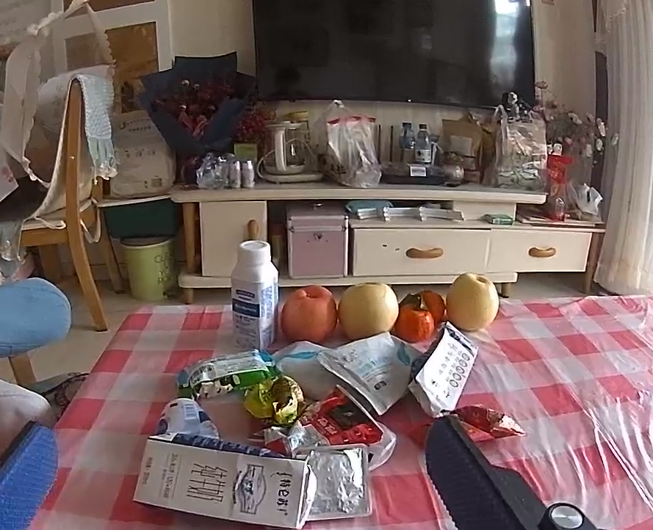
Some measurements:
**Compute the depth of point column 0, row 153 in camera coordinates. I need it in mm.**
The depth is 1149 mm.

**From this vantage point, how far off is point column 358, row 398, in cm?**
That's 44.8 cm.

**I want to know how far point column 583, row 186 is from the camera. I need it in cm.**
That's 169.4 cm.

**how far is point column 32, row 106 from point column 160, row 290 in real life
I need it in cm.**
Just about 89.2 cm.

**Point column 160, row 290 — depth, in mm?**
Its depth is about 1695 mm.

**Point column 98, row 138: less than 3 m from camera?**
Yes

